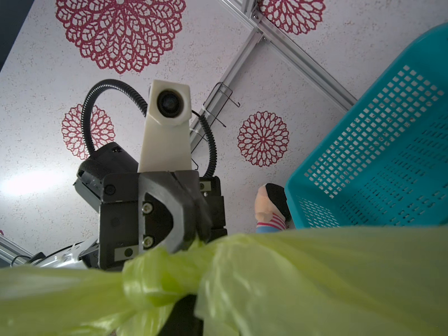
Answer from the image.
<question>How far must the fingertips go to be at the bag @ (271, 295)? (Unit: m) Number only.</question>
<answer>0.034</answer>
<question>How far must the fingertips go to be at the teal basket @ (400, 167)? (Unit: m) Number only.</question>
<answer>0.398</answer>
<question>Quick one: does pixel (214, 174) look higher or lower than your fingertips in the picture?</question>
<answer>higher</answer>
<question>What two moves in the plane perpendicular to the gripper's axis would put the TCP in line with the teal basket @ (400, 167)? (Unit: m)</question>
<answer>right: 0.314, then down: 0.065</answer>
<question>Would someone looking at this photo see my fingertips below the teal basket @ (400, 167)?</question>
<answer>yes</answer>
